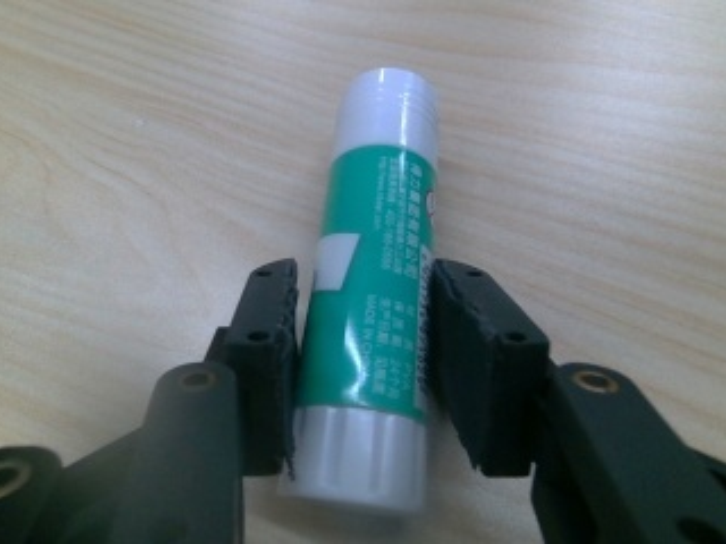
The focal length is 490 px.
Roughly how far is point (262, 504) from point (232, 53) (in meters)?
0.138

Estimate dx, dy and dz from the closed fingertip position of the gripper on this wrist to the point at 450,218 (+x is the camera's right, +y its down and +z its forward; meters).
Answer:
(0.024, -0.021, 0.022)

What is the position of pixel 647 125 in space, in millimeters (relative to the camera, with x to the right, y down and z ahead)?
(85, -44, 155)

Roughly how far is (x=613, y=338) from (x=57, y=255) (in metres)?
0.140

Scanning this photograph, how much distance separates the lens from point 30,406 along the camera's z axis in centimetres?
10.4

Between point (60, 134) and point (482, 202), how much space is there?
0.126m

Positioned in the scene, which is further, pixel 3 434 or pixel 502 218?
pixel 502 218

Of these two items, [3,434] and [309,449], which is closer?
[309,449]

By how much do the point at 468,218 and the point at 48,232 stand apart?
11.3cm

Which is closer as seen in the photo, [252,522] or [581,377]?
[581,377]

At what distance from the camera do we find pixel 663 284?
13.0 cm

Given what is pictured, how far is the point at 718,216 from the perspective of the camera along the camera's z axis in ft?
0.462

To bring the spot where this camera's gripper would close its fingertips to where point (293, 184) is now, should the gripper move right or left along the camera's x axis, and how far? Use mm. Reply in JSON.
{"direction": "left", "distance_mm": 19}

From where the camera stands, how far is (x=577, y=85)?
0.162m

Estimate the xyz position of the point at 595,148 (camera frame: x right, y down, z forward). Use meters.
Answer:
(0.068, -0.036, 0.150)

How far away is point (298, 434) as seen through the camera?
3.15 inches

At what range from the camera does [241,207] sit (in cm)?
13.3

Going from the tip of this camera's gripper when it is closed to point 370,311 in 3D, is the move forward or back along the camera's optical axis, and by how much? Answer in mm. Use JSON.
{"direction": "back", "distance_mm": 28}

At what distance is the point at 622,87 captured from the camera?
6.39 inches

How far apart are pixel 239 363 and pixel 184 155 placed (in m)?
0.089

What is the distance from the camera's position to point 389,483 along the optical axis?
7.5cm

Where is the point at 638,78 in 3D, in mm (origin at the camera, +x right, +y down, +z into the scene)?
(88, -62, 165)

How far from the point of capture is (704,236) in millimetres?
137

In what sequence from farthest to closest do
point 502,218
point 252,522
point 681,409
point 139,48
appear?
point 139,48 → point 502,218 → point 681,409 → point 252,522

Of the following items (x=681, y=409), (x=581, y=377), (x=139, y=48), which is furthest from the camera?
(x=139, y=48)

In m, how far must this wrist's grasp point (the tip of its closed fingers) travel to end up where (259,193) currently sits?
0.045

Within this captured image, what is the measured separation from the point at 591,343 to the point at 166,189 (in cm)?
11.6
